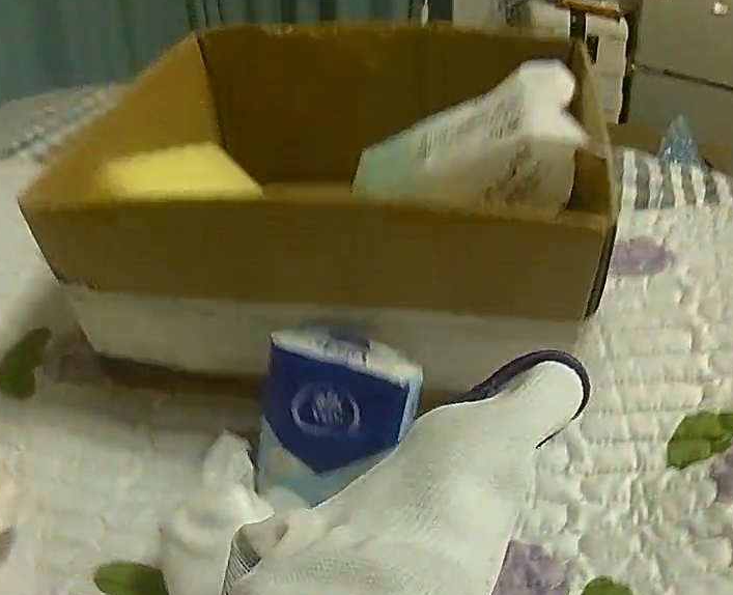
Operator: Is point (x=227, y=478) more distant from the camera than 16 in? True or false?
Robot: False
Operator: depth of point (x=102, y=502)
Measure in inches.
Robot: 9.7 in
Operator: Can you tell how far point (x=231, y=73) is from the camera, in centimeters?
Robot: 36.4 cm
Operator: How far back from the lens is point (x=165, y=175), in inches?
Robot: 10.8 in
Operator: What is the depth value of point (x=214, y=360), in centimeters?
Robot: 26.0 cm
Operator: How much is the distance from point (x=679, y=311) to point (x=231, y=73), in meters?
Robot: 0.279 m
